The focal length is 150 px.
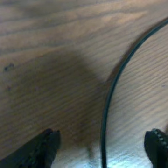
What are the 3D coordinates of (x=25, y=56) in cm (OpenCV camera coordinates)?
(-5.2, -2.5, 14.4)

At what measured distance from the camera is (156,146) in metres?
0.083

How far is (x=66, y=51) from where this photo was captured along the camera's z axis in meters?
0.148

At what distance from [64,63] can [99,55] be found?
0.114 ft

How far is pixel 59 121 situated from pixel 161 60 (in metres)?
0.120

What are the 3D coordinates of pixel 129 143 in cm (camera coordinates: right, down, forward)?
(4.1, 5.5, 13.5)

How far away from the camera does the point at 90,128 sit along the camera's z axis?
135mm

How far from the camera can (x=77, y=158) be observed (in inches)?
5.11

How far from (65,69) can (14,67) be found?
0.044 meters

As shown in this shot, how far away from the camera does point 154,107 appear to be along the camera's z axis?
143 mm

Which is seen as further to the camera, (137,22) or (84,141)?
(137,22)

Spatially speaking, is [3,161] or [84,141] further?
[84,141]

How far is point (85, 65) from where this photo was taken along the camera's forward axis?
14.7 cm

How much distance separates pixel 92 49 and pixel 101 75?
0.028 metres

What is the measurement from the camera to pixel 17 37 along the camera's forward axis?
14.7 centimetres

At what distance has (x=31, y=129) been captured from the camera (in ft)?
0.434

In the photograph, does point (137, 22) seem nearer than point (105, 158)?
No

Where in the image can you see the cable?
[105,116]
